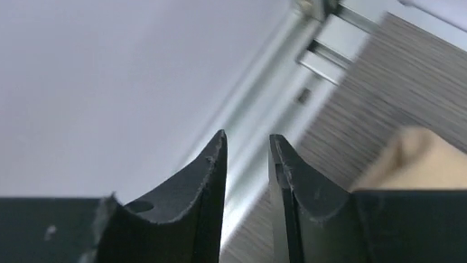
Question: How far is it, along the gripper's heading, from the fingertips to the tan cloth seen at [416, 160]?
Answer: 1.0 cm

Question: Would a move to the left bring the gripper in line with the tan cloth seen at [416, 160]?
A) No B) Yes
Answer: A

